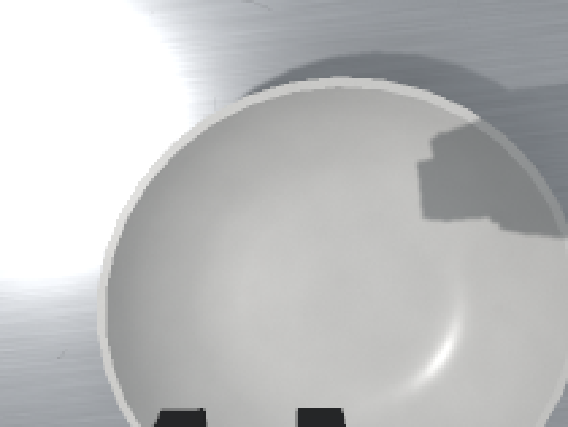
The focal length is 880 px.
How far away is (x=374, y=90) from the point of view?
27.9 cm

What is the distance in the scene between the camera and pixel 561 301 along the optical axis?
298mm

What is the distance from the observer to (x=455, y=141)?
0.963ft

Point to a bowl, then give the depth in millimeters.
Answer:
[344, 295], 327 millimeters

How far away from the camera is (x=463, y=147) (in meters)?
0.294

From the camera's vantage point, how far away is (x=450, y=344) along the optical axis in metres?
0.329
